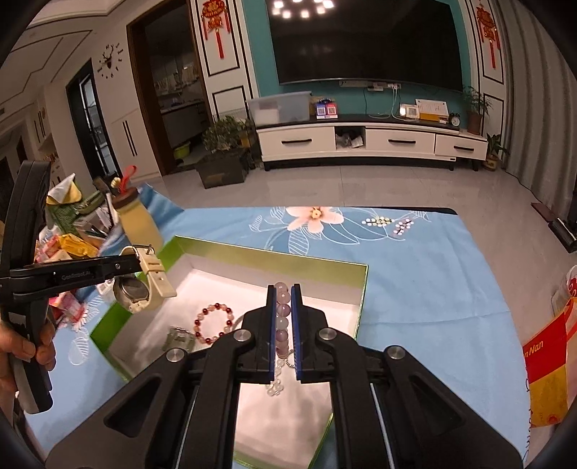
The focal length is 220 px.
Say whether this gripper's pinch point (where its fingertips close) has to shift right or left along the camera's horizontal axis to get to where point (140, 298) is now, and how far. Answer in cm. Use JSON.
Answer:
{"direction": "left", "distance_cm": 13.7}

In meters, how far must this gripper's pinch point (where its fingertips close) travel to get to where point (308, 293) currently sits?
0.15

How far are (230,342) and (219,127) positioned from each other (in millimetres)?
1988

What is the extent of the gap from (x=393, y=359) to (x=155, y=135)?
290.2cm

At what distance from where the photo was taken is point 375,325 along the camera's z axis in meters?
0.23

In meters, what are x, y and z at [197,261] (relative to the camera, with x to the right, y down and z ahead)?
(-0.137, 0.041, 0.328)

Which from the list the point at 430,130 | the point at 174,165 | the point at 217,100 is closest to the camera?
the point at 430,130

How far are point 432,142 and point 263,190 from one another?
142.7cm

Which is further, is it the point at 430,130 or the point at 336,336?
the point at 430,130

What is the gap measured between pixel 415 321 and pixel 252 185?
1.60 metres

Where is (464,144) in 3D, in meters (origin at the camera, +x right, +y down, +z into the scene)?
(1.517, -0.764, 1.297)

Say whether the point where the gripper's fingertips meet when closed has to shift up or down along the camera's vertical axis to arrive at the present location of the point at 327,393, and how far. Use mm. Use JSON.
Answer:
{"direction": "down", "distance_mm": 121}

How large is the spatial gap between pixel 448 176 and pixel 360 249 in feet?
5.67

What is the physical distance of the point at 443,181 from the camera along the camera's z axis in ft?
4.54

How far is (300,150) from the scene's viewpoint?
1675 mm

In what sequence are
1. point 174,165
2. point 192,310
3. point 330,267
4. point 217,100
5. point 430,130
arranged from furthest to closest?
point 174,165, point 217,100, point 430,130, point 192,310, point 330,267

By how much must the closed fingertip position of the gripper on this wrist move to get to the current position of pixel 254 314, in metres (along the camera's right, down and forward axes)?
(-0.015, 0.000, -0.033)

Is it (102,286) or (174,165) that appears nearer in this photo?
(102,286)

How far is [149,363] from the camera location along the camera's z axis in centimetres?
21.6

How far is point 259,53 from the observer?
4.735ft

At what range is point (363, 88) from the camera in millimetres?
1519

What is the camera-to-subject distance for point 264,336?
8.3 centimetres

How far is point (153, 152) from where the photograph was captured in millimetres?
2218

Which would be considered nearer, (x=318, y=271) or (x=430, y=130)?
(x=318, y=271)

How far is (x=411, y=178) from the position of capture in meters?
1.46

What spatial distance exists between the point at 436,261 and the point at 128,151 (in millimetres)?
3212

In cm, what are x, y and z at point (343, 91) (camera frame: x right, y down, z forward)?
(49.9, -123.6, 157.9)
